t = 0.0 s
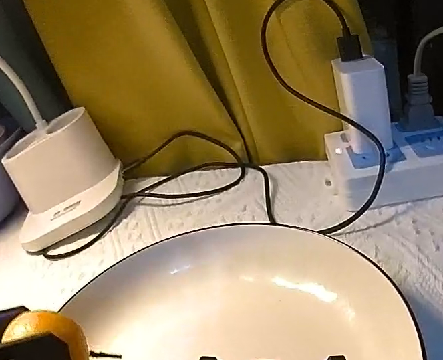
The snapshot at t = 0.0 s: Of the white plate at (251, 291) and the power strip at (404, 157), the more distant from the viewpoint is the power strip.
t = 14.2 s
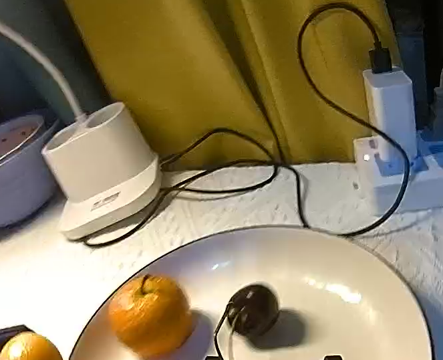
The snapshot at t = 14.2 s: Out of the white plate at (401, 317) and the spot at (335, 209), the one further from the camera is the spot at (335, 209).
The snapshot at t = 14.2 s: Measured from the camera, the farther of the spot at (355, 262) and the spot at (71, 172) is the spot at (71, 172).
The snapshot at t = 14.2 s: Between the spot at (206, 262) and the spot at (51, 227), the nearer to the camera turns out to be the spot at (206, 262).
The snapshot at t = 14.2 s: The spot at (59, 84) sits 352 millimetres from the camera.
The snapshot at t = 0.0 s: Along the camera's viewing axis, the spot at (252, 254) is 207 millimetres out.
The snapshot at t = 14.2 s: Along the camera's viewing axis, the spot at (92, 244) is 329 millimetres out.
